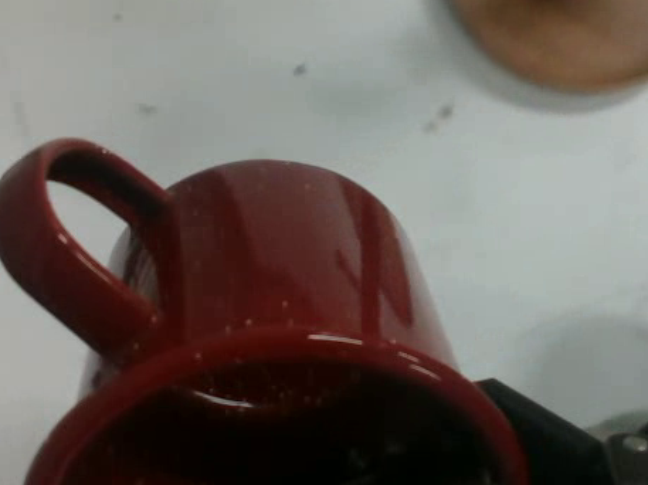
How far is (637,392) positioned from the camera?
43.4 centimetres

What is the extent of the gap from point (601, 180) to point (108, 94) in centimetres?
26.8

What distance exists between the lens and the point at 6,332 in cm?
45.0

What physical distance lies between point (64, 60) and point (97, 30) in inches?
0.95

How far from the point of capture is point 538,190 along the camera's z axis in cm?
45.1

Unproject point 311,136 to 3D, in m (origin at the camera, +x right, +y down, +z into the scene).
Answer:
(-0.007, -0.057, 0.460)

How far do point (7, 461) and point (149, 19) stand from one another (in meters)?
0.24

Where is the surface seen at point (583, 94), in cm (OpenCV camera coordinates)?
(14.0, -8.0, 46.2)

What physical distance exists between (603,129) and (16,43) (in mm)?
321

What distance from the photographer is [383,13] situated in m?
0.47

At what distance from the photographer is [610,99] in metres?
0.46

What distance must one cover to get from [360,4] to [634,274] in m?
0.20

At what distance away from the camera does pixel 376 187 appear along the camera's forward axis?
1.491 feet

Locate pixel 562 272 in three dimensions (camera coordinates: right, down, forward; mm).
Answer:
(124, 16, 444)

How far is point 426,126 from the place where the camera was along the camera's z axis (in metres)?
0.46

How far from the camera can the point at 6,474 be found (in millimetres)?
441

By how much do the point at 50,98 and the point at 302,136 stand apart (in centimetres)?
13.8

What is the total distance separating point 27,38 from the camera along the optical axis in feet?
1.56
